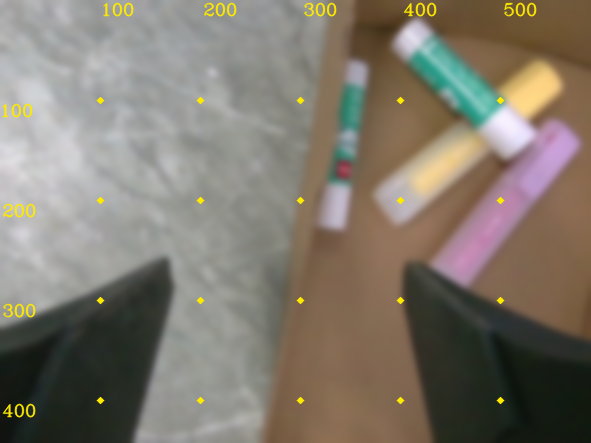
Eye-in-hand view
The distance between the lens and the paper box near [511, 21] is 8 inches.
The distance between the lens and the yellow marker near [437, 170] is 8 inches.
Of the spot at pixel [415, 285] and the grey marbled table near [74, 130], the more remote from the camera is the grey marbled table near [74, 130].
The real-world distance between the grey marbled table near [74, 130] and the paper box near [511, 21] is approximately 9 inches.
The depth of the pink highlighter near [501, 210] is 9 inches.
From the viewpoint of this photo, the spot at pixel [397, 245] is 9 inches away.
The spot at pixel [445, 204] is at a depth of 9 inches.
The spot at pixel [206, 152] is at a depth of 9 inches.
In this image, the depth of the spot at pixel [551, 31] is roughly 8 inches.
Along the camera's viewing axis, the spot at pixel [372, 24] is 9 inches out.
